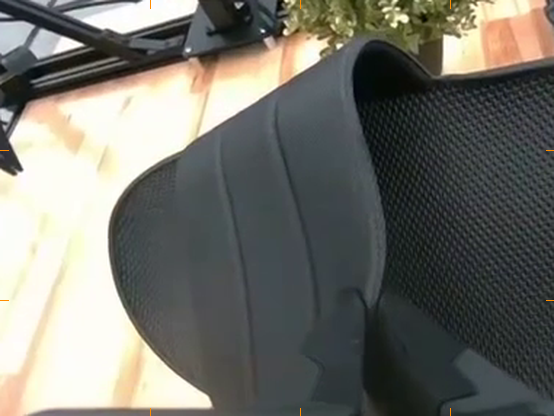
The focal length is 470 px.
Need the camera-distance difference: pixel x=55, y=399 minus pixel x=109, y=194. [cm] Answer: -10.3 centimetres.
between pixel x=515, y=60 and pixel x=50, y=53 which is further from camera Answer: Pixel x=50, y=53.
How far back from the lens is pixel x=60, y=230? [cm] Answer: 52.7 centimetres.
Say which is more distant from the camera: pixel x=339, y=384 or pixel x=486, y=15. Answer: Pixel x=486, y=15.
